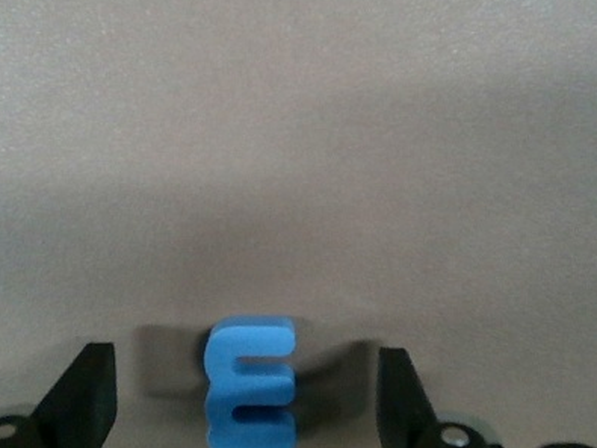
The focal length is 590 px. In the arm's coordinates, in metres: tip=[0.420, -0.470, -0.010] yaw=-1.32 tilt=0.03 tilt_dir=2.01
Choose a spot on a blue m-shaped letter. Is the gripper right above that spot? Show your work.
Blue m-shaped letter: pixel (250, 386)
Where the gripper would land: (245, 387)
Offset right in the image ≈ 0.002 m
Offset up in the image ≈ 0.005 m
Image right, in the arm's axes = (cos(yaw), sin(yaw)) = (cos(-1.32), sin(-1.32)) = (0.248, -0.969)
Image up, in the arm's axes = (-sin(yaw), cos(yaw)) = (0.969, 0.248)
Move = offset right * image right + offset up * image up = 0.002 * (0.248, -0.969) + 0.005 * (0.969, 0.248) = (0.005, -0.001) m
Goal = tip + move = (0.420, -0.470) + (0.005, -0.001) = (0.425, -0.471) m
Distance to move = sqrt(0.005^2 + (-0.001)^2) = 0.005 m
Lined up (within 0.02 m)? 0.005 < 0.02, so yes
